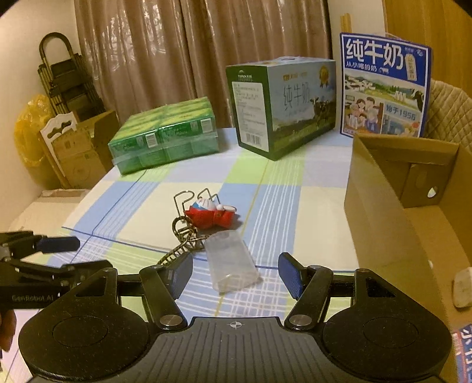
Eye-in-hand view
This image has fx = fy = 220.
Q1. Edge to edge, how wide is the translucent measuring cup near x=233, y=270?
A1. 2.2 inches.

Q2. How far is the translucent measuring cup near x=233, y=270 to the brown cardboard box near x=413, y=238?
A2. 8.3 inches.

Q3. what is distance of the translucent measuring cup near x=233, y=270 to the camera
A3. 10.7 inches.

